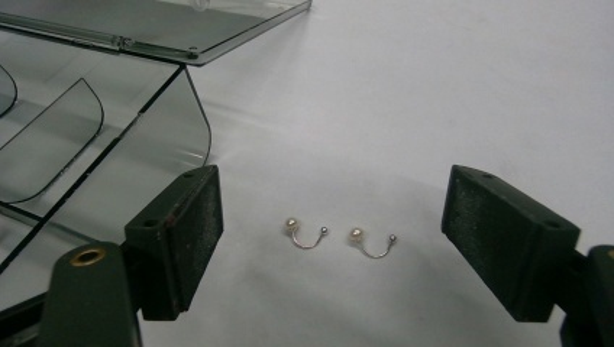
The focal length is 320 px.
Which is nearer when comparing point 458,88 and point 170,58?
point 170,58

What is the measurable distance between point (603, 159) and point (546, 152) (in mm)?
21

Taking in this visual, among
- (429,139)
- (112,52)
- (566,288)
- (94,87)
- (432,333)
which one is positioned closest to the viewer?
(566,288)

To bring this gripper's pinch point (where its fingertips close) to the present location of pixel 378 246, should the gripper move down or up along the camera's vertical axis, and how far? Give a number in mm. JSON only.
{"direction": "down", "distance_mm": 20}

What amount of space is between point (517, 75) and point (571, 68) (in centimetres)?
2.9

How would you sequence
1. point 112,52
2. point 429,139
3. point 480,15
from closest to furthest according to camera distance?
1. point 112,52
2. point 429,139
3. point 480,15

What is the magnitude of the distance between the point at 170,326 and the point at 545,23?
247 millimetres

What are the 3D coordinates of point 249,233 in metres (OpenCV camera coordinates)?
(-0.021, 0.023, 0.120)

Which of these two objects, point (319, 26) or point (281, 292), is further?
point (319, 26)

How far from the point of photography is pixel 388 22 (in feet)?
0.64

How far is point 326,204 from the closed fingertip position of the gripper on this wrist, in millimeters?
14

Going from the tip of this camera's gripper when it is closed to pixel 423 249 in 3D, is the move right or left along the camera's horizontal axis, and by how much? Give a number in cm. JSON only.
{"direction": "right", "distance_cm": 3.3}

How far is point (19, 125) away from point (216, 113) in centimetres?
10.0

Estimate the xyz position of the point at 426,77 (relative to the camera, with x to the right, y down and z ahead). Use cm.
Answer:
(6.3, -5.0, 16.4)

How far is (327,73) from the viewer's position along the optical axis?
0.17 m

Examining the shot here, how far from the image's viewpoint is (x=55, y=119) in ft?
0.52

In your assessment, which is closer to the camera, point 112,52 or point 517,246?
point 517,246

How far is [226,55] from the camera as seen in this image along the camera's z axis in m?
0.18

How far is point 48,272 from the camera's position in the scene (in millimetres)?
114

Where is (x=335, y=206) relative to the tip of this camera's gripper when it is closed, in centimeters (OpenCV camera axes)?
(0.2, 0.6, 1.2)

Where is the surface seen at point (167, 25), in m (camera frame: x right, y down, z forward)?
(-0.089, -0.095, 0.200)

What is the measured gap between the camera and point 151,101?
0.322 ft

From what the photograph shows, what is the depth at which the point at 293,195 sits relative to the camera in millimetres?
128

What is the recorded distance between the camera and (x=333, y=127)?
147mm

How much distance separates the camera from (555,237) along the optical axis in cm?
6.0

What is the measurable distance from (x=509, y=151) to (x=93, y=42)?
0.572 feet

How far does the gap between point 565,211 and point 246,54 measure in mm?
169
